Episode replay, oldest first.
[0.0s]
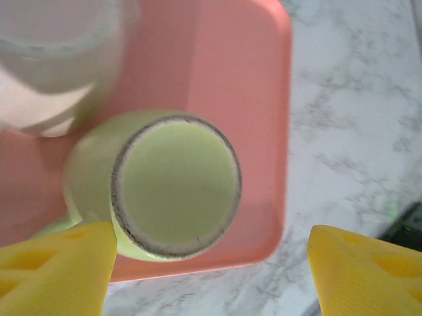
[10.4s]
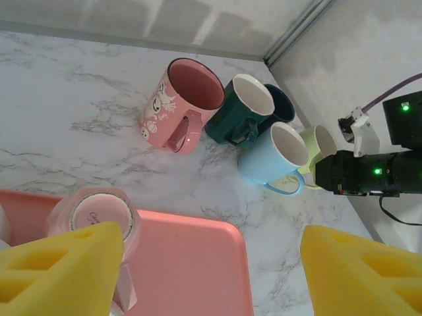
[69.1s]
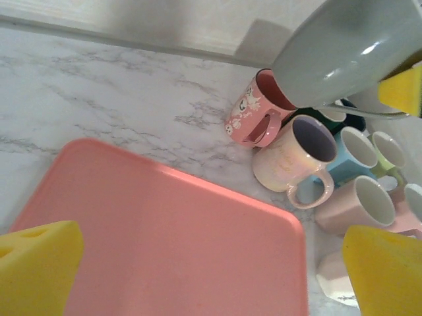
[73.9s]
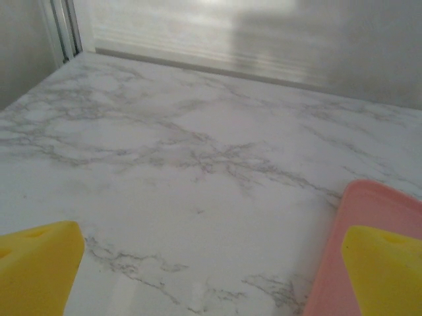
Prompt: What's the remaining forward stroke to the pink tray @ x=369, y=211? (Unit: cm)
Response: 12.3cm

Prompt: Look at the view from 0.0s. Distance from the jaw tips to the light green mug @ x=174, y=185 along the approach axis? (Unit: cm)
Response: 1.2cm

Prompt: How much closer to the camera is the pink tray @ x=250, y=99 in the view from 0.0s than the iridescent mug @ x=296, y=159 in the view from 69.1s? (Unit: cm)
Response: 11.6cm

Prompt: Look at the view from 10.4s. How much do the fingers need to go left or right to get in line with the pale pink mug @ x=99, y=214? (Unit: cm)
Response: Left: 9.0cm

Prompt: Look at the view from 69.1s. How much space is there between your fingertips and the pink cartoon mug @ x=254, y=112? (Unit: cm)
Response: 33.6cm

